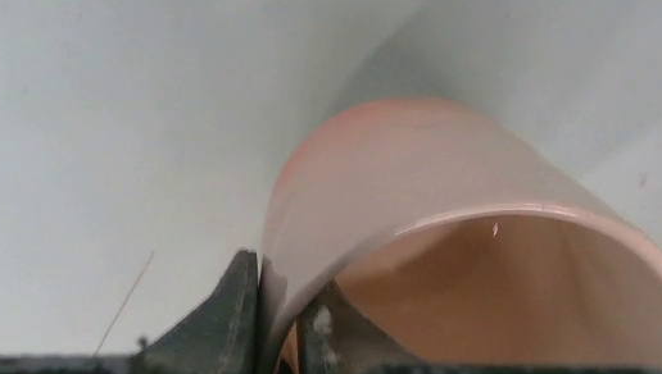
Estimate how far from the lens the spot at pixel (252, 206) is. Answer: approx. 20.0 centimetres
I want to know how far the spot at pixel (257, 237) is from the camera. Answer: approx. 20.3 centimetres
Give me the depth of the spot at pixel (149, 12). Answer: approx. 17.6 centimetres
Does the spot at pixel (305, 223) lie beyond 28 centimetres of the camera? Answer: no
